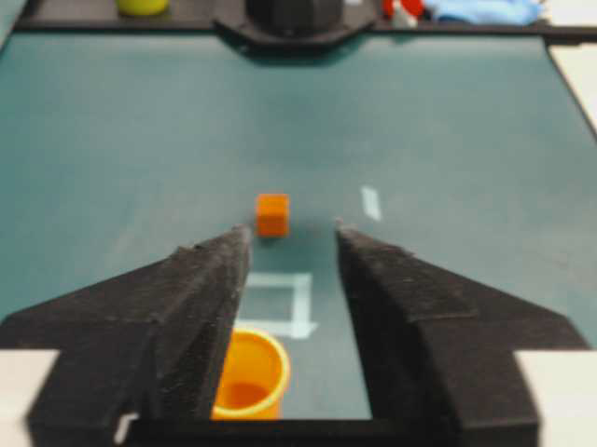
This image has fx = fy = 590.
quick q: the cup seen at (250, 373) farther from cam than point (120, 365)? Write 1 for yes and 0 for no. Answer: 1
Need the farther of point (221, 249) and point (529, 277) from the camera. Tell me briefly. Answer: Looks like point (529, 277).
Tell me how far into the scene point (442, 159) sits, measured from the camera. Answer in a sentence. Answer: Point (442, 159) sits about 61.3 cm away.
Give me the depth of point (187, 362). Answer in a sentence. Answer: Point (187, 362) sits about 13.1 cm away.
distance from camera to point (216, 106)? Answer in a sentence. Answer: It's 69.7 cm away.
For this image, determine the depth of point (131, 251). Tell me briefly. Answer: 50.2 cm, roughly.
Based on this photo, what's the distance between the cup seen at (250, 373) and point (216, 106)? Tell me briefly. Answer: ~39.6 cm
